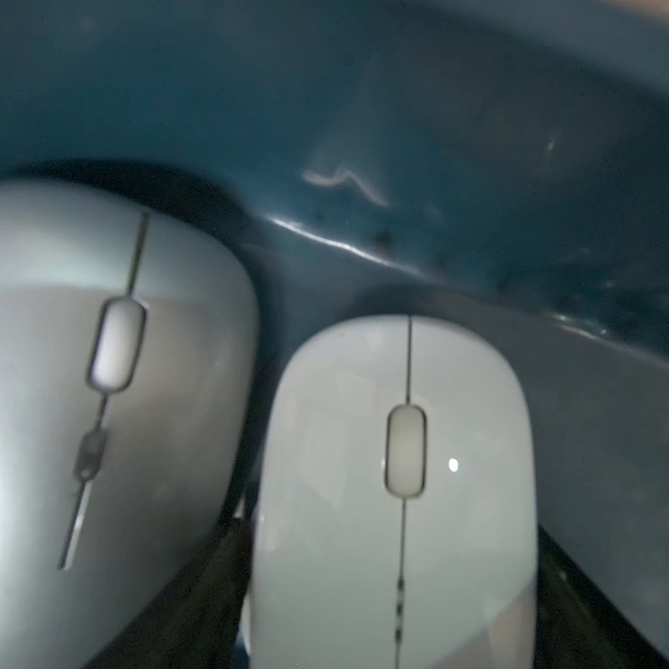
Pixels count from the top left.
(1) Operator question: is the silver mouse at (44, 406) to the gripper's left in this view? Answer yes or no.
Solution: yes
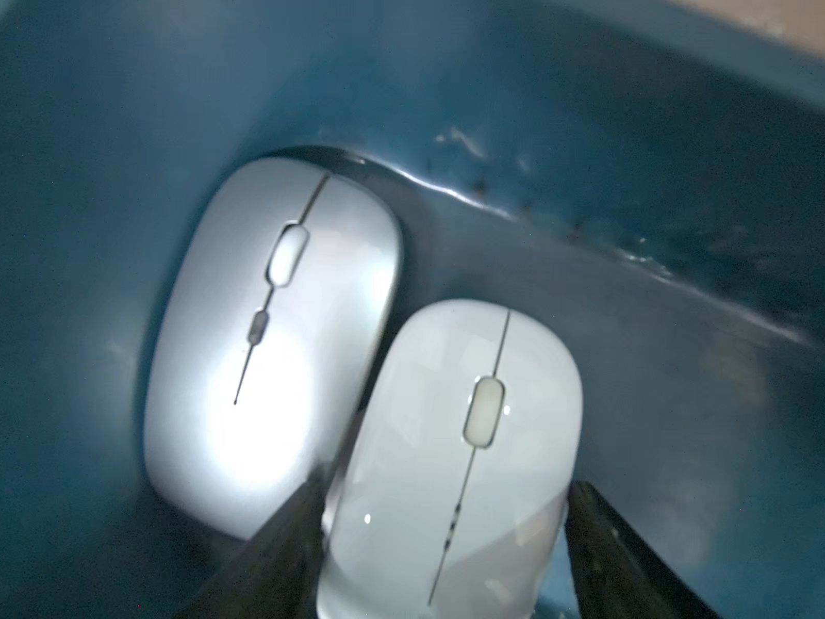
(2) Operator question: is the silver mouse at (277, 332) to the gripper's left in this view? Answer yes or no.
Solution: yes
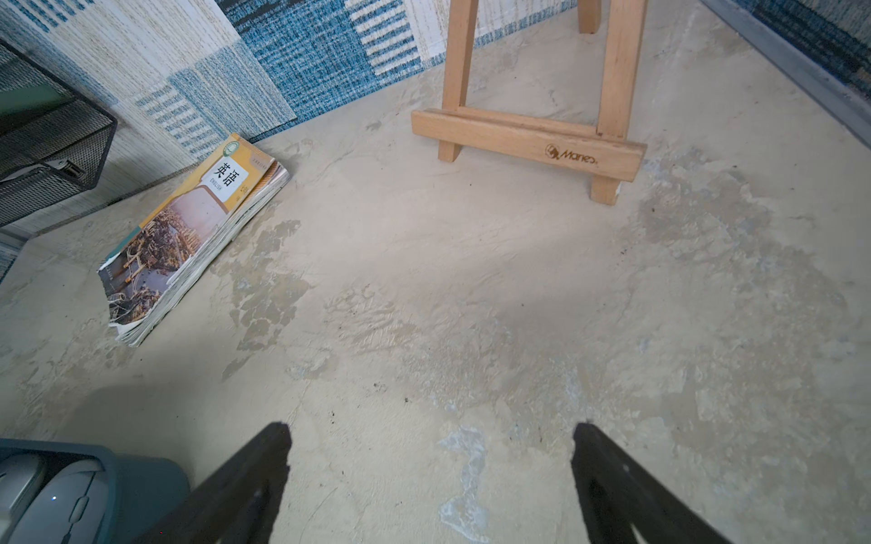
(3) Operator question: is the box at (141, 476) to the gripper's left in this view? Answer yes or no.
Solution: yes
